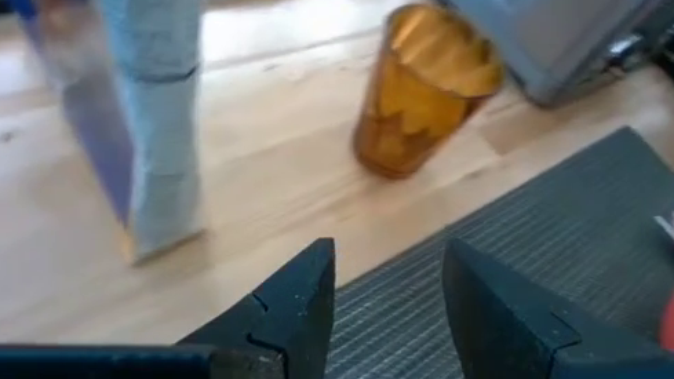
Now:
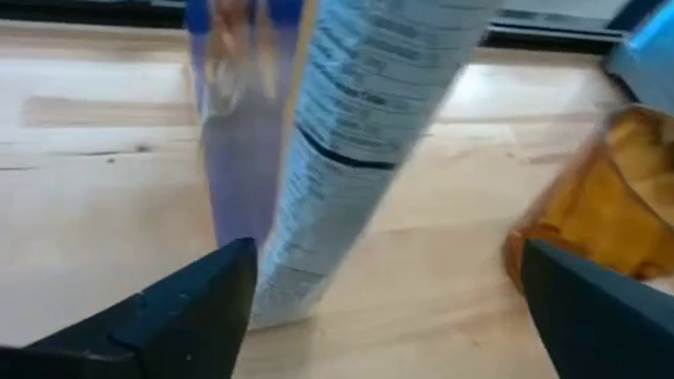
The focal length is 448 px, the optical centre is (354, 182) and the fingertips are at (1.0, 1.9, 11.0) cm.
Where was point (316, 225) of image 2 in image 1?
[156, 127]
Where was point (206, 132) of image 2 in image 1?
[65, 105]
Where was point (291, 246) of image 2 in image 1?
[148, 152]
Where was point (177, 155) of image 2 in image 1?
[44, 134]
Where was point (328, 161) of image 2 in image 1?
[143, 84]
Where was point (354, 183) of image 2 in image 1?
[165, 93]
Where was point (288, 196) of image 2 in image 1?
[131, 117]
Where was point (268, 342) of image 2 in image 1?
[173, 259]
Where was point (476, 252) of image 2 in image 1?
[331, 151]
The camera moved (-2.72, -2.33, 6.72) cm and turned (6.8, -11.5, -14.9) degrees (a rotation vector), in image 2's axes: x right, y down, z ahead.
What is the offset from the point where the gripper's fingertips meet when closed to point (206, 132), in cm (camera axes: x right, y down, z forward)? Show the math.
Match in image 1: (65, 105)
Lens distortion: small
With the camera's turn undone = (65, 105) rotated by (-6.8, 11.5, 14.9) degrees = (201, 111)
Disparity in y = 111 - 132 = -21 px
Pixels from centre = 111 - 182 = -71 px
Depth = (focal length · move down - pixels from centre · move ahead) / disparity = (448 · (-2.33) - (-71) · 6.72) / (-21) = (-1043.84 - (-477.12)) / (-21) = -566.72 / (-21) = 27.0 cm
Right of the camera = (x - centre x) · depth / focal length = (206 - 354) · 27.0 / 448 = -8.9 cm
Down from the camera = (y - centre y) · depth / focal length = (132 - 182) · 27.0 / 448 = -3.0 cm
From the fingertips = (right, down, depth) - fingertips = (-8.9, -3.0, 27.0) - (1.0, 1.9, 11.0) = (-9.9, -4.9, 16.0) cm
Between the fingers? no
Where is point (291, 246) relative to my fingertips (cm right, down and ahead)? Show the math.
Match in image 1: (148, 152)
Lens distortion: small
With the camera's turn undone = (148, 152) rotated by (-6.8, 11.5, 14.9) degrees = (256, 168)
Disparity in y = 168 - 246 = -78 px
Pixels from centre = 168 - 182 = -14 px
Depth = (focal length · move down - pixels from centre · move ahead) / disparity = (448 · (-2.33) - (-14) · 6.72) / (-78) = (-1043.84 - (-94.08)) / (-78) = -949.76 / (-78) = 12.2 cm
Right of the camera = (x - centre x) · depth / focal length = (291 - 354) · 12.2 / 448 = -1.7 cm
Down from the camera = (y - centre y) · depth / focal length = (246 - 182) · 12.2 / 448 = 1.7 cm
From the fingertips = (right, down, depth) - fingertips = (-1.7, 1.7, 12.2) - (1.0, 1.9, 11.0) = (-2.7, -0.2, 1.2) cm
Between the fingers? maybe
